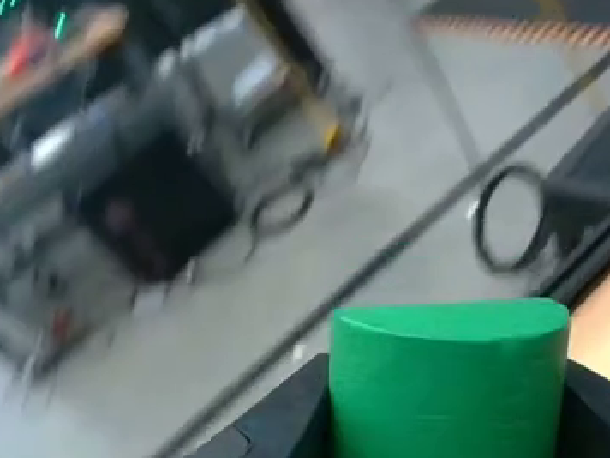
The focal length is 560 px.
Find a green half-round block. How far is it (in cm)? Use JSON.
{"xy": [446, 369], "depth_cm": 7.5}
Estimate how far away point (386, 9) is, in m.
3.419
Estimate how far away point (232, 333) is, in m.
1.883
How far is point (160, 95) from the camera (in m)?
2.180
